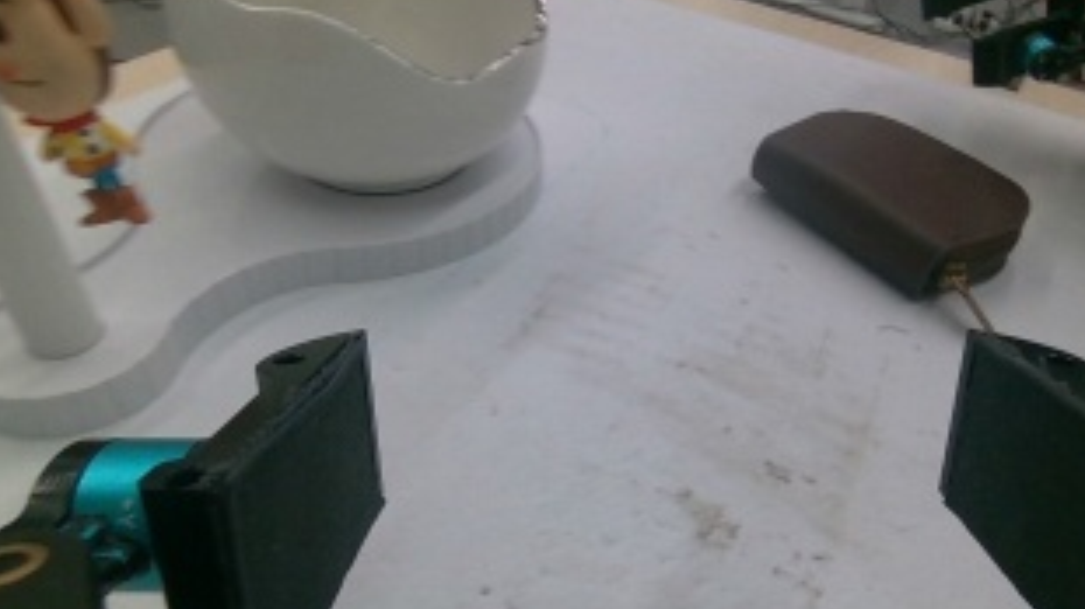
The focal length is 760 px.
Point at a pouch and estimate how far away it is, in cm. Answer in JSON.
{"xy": [890, 197], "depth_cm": 31.2}
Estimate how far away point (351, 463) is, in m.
0.095
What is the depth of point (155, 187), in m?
0.282
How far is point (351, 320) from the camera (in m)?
0.260
